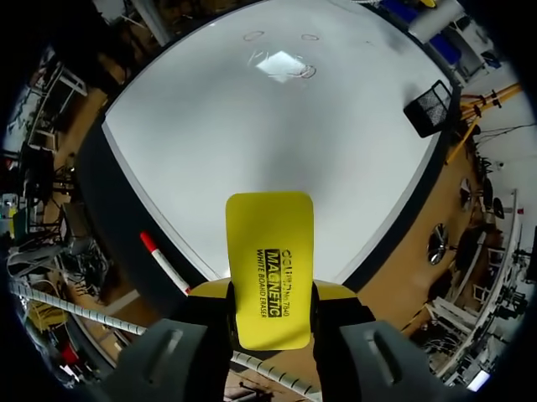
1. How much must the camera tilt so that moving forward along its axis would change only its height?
About 2 degrees.
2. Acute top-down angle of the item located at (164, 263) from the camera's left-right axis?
About 48 degrees.
